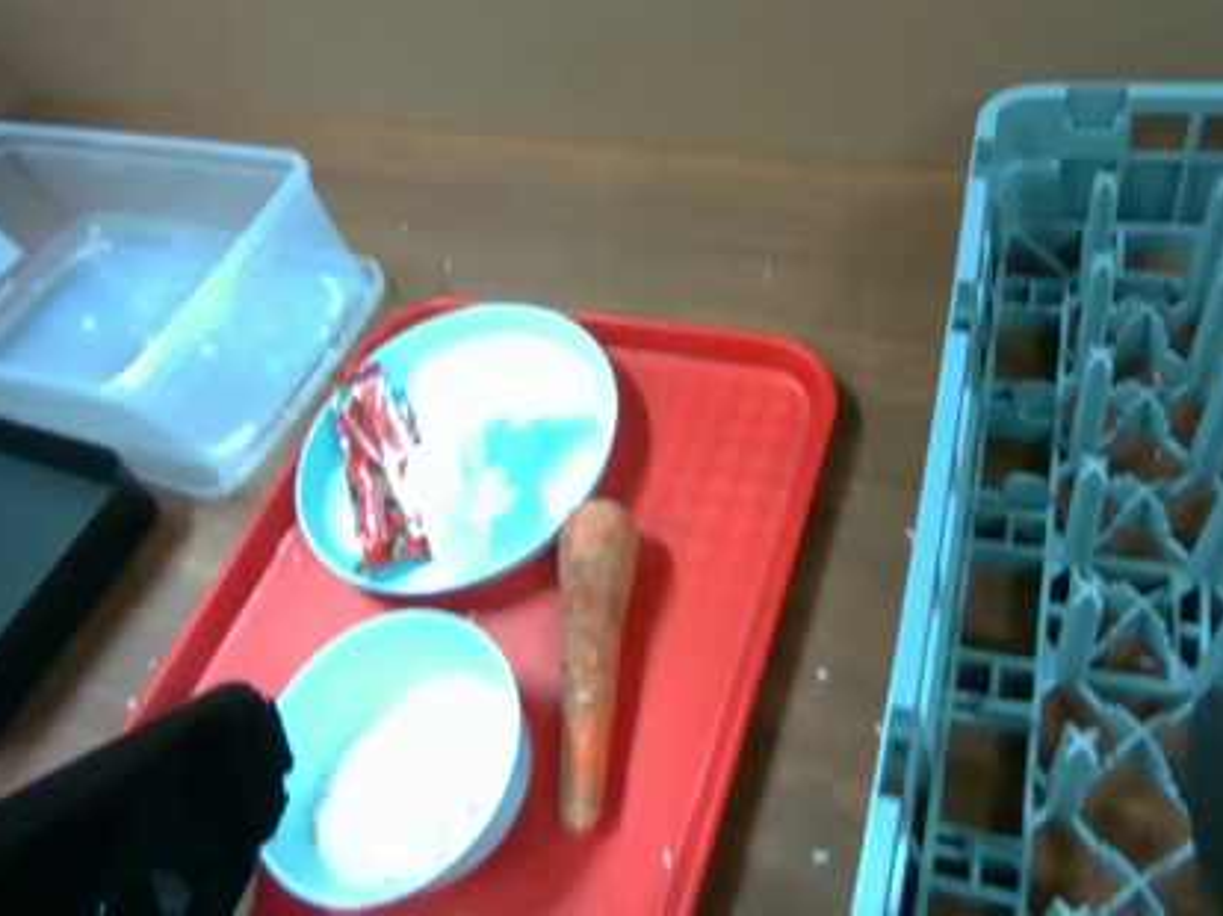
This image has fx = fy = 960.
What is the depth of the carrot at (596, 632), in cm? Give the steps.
True size ≈ 13.8 cm
Opposite edges: (596, 500), (596, 817)
Apparent size = 817 − 500 = 317 px
Distance from the camera = focal length × true size ÷ apparent size = 960 × 13.8 ÷ 317 = 41.8 cm
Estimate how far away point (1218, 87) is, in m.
0.455
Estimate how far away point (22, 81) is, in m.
0.890
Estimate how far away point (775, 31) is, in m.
0.560
